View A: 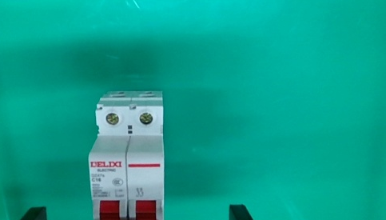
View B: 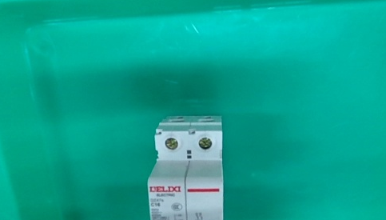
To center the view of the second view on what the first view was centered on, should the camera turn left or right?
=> right
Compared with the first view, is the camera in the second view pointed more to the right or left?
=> left
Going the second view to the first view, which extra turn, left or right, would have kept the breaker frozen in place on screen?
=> left
